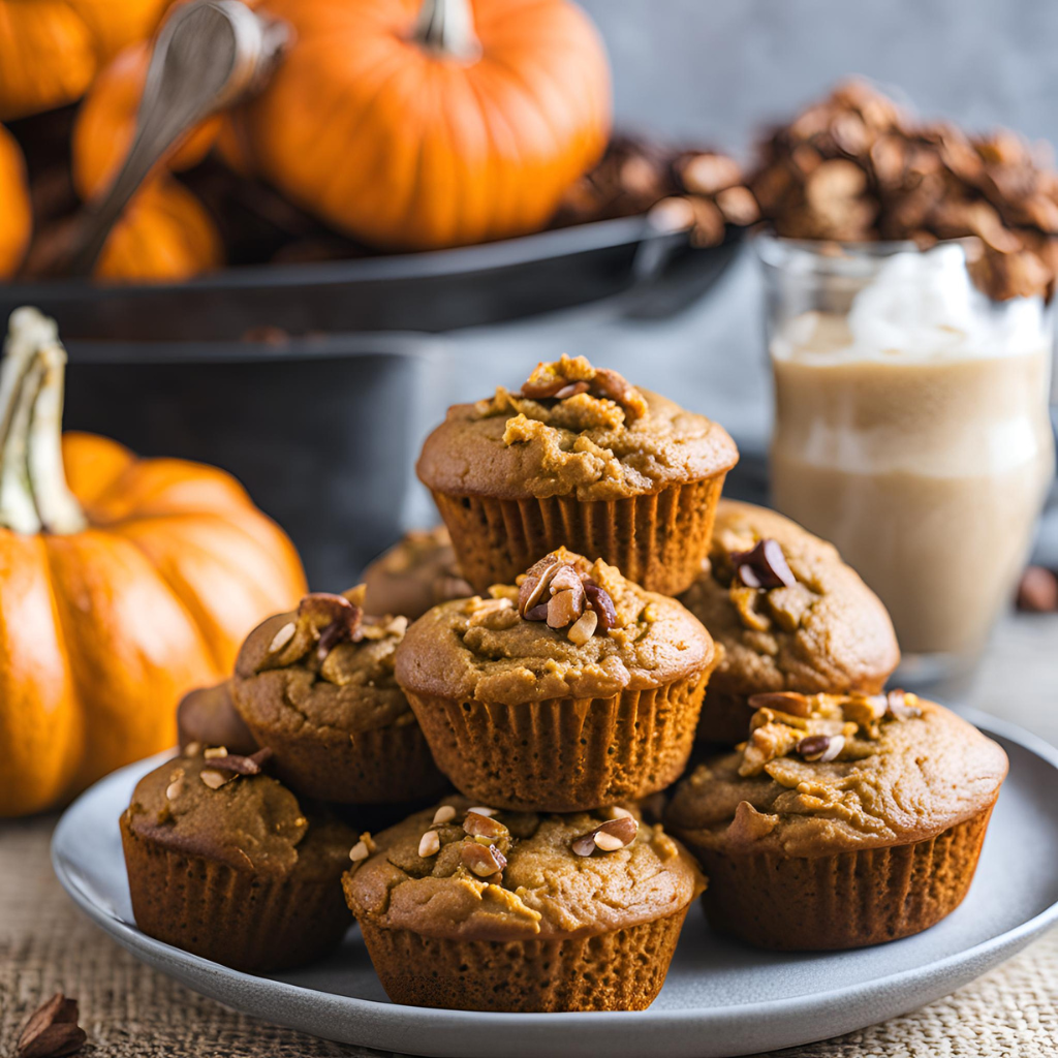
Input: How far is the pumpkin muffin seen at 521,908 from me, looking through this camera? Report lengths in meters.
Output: About 0.368 m.
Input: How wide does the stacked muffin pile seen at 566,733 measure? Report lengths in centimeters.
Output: 18.2 cm or so.
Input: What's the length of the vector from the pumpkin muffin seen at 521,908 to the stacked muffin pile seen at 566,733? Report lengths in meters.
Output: My estimate is 0.039 m.
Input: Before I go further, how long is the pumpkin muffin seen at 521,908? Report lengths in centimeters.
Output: I'd guess 6.8 cm.
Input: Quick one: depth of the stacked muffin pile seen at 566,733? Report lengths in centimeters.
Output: Roughly 38.7 cm.
